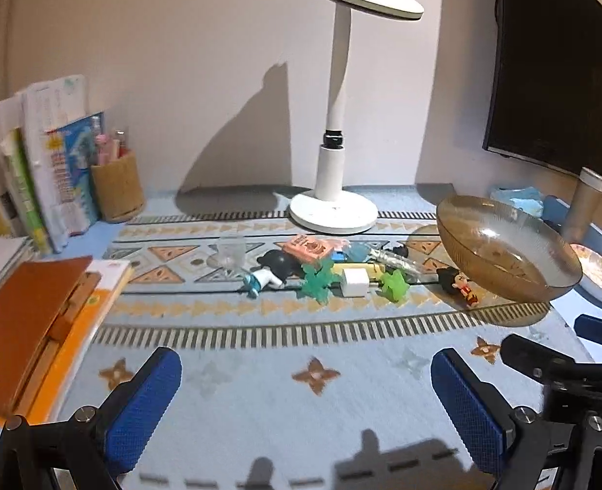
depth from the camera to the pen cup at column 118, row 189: 47.6cm.
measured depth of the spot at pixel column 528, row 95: 42.4cm.
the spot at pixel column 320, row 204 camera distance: 54.1cm.
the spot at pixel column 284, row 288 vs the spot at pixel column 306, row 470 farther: The spot at pixel column 284, row 288.
